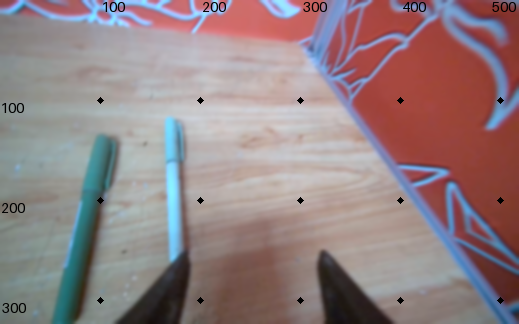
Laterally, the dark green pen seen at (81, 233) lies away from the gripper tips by 4.9 inches left.
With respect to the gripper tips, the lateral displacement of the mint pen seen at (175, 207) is 2.6 inches left.
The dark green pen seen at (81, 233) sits 5.1 inches from the camera.
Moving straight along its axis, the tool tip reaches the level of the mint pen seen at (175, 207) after 2.2 inches.
